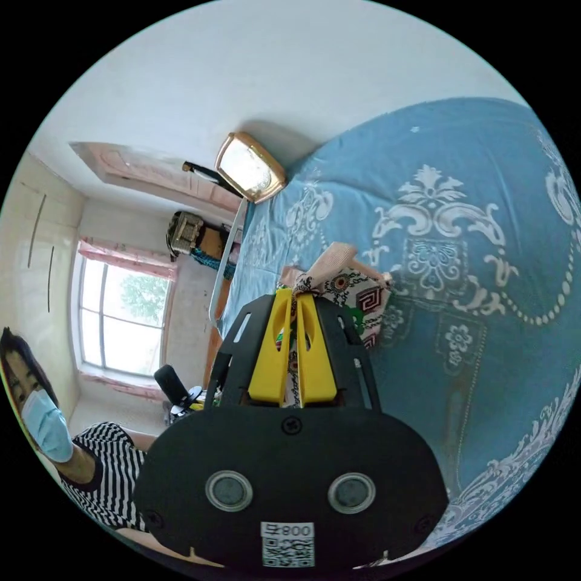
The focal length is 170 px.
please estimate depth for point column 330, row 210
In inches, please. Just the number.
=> 18.3
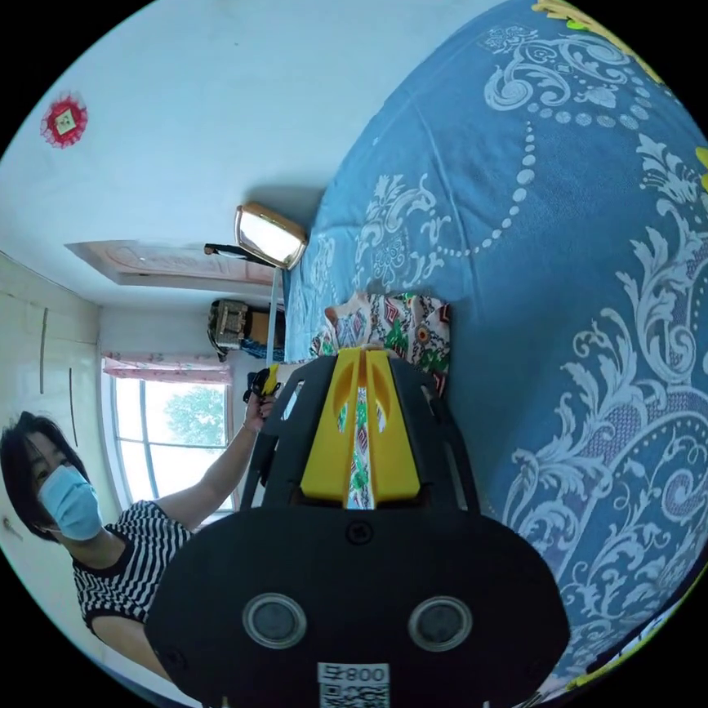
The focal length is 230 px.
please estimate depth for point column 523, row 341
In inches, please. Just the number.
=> 6.8
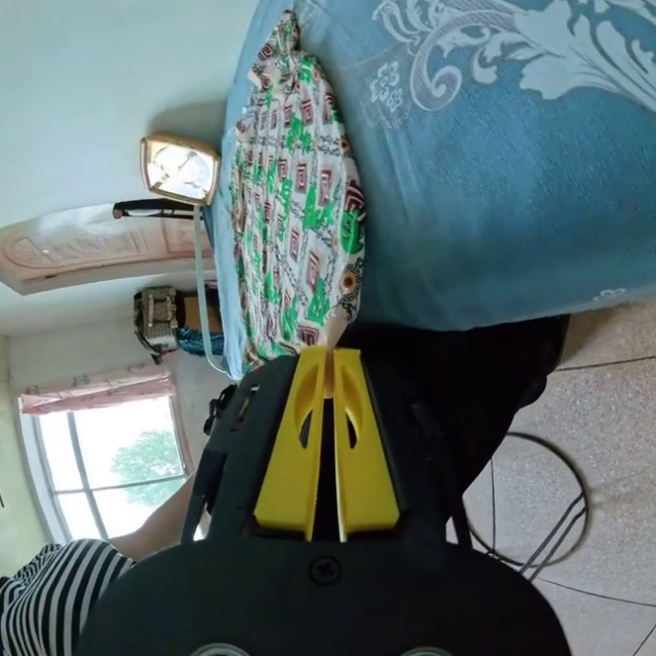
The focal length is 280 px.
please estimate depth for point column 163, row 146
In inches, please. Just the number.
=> 38.3
